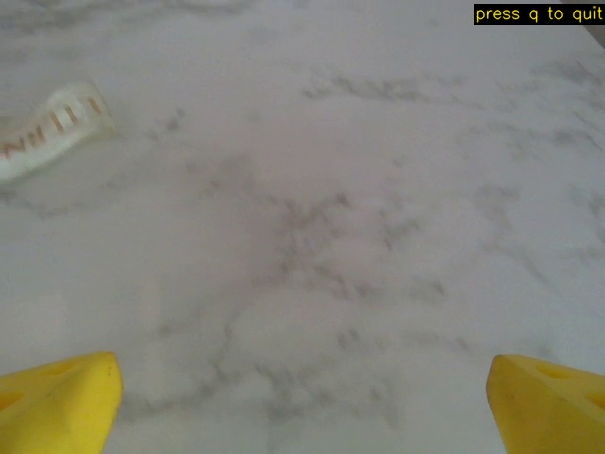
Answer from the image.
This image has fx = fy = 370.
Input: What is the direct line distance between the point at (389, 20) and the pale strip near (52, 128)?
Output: 20.2cm
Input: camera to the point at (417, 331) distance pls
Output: 14.3cm
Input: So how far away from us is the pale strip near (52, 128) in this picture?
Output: 16.2cm
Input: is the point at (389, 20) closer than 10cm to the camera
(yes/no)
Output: no
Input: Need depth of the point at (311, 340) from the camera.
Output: 13.9cm
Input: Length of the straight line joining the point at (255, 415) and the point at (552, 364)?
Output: 9.0cm
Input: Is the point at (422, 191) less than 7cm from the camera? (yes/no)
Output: no
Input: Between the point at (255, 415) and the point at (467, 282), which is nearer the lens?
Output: the point at (255, 415)
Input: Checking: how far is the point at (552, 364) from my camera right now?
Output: 8.4cm
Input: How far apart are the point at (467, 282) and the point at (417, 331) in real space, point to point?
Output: 3.2cm
